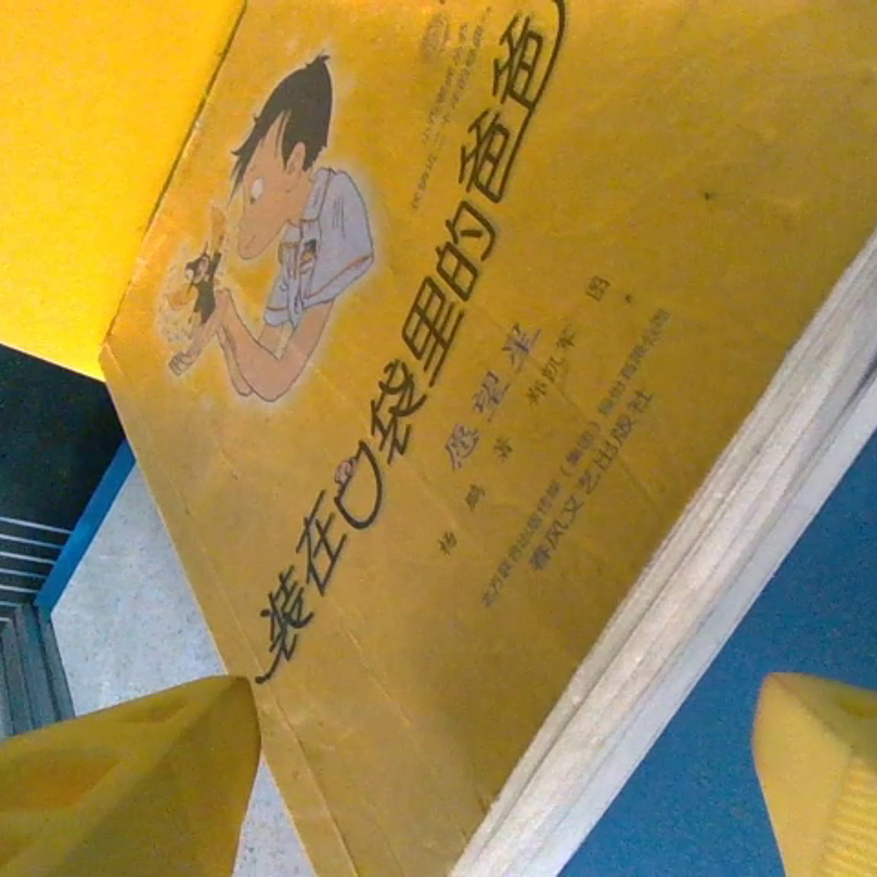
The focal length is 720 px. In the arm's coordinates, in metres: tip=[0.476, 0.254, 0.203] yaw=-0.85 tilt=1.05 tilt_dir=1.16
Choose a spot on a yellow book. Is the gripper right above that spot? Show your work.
Yellow book: pixel (510, 311)
Where the gripper would land: (505, 711)
Gap right in the image ≈ 0.005 m
Gap up in the image ≈ 0.058 m
Image right, in the arm's axes = (cos(yaw), sin(yaw)) = (cos(-0.85), sin(-0.85)) = (0.660, -0.751)
Image up, in the arm's axes = (-sin(yaw), cos(yaw)) = (0.751, 0.660)
Move = gap right * image right + gap up * image up = 0.005 * (0.660, -0.751) + 0.058 * (0.751, 0.660) = (0.047, 0.035) m
New position = tip + move = (0.476, 0.254) + (0.047, 0.035) = (0.523, 0.289) m
Distance to move = sqrt(0.047^2 + 0.035^2) = 0.059 m
Lined up (within 0.02 m)? 0.059 >= 0.02, so no
